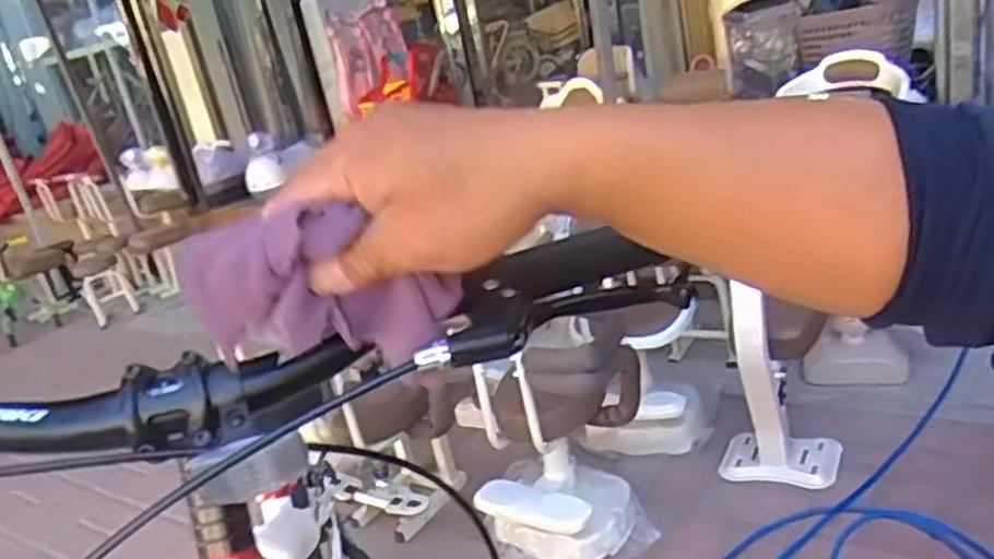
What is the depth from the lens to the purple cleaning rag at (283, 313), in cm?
36.4
